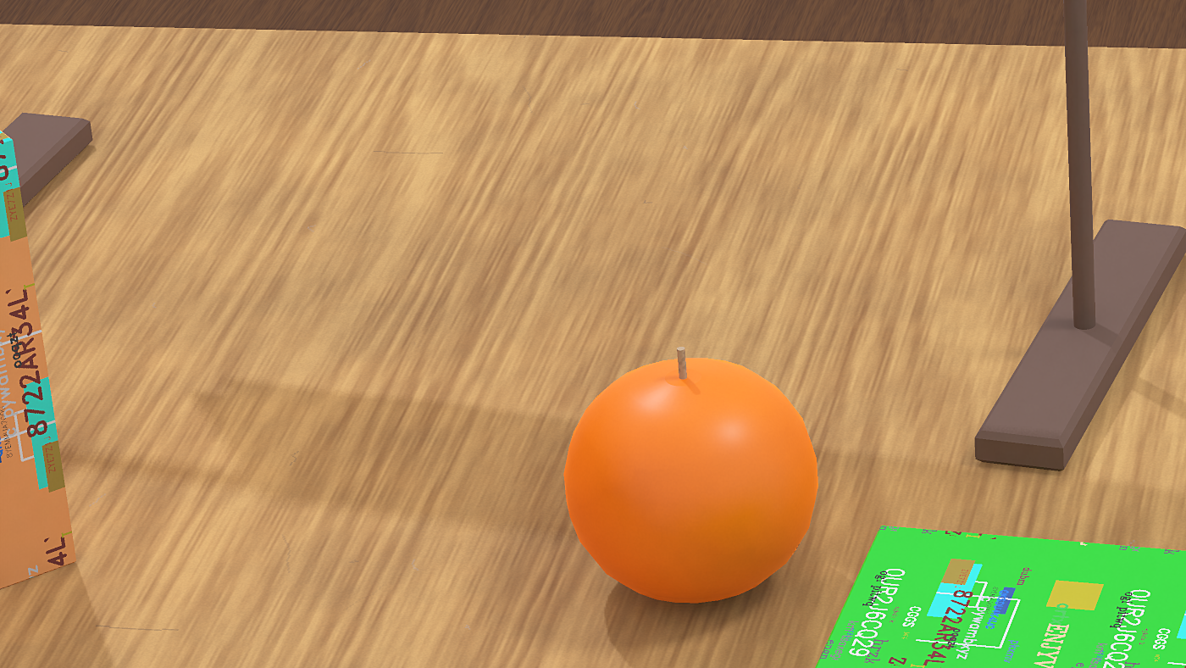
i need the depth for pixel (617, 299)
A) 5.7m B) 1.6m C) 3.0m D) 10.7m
B)
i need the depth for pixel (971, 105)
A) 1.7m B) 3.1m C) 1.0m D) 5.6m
A)
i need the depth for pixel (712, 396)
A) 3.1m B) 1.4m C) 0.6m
B)
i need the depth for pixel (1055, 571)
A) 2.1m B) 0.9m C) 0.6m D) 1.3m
D)
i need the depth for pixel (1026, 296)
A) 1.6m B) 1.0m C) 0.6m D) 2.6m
A)
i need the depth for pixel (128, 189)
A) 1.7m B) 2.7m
A)
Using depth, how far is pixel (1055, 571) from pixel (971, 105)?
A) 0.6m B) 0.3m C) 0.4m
C)
